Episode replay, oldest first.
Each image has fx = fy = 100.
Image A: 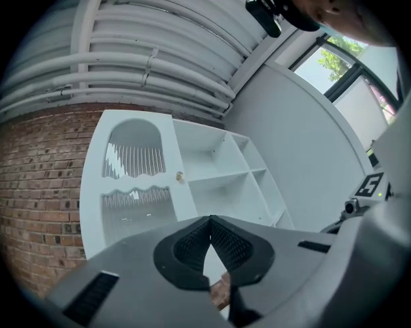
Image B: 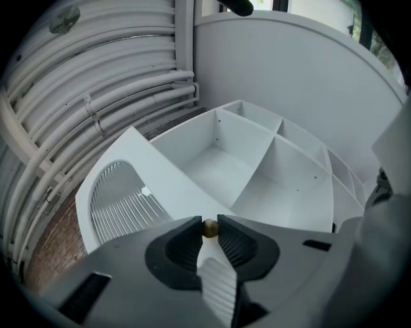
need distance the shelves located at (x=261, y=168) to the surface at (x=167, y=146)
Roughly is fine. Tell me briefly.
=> Estimated: 19 inches.
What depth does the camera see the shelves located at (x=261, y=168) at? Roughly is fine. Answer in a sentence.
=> It's 20 inches away.
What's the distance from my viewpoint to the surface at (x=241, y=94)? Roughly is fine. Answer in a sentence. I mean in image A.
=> I'd estimate 47 inches.
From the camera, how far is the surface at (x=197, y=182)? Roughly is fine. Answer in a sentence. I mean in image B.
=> The surface at (x=197, y=182) sits about 19 inches away.
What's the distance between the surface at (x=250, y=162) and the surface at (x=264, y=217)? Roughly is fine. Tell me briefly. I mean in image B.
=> approx 12 inches
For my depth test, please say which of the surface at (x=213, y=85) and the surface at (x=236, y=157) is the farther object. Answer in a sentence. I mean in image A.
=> The surface at (x=213, y=85) is the farther one.
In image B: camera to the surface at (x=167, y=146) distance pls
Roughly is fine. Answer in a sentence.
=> That's 15 inches.
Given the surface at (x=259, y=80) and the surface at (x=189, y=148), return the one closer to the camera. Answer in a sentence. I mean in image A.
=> It's the surface at (x=189, y=148).
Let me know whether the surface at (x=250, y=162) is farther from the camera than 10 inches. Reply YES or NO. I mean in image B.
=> YES
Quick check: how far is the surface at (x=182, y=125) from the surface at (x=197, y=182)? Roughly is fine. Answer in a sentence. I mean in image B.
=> It comes to 11 inches.
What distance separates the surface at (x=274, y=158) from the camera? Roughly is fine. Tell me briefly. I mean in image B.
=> Estimated at 17 inches.
